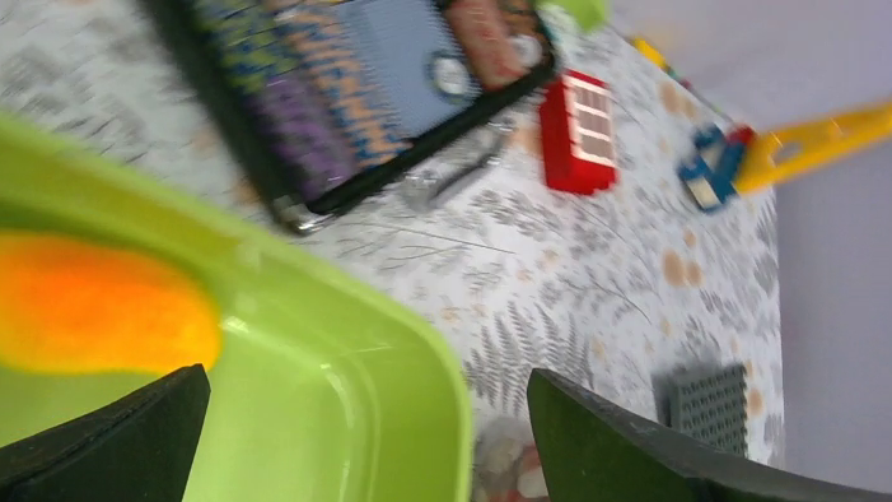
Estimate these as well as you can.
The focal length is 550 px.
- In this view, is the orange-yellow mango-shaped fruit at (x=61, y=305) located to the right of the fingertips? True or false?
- False.
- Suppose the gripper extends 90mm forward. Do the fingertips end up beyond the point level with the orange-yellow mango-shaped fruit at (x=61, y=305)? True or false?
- True.
